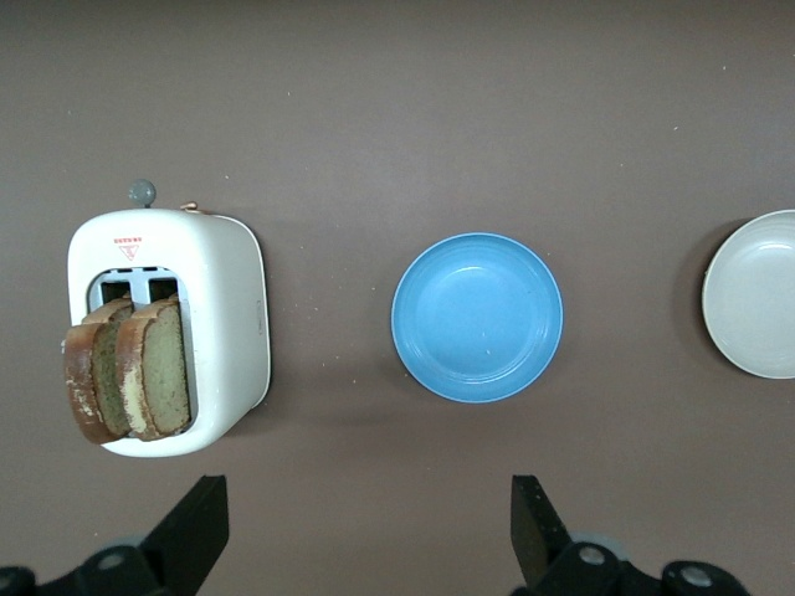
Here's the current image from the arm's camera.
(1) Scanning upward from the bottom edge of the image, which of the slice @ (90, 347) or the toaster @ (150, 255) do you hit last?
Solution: the toaster
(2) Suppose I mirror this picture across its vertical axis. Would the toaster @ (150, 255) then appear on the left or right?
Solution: right
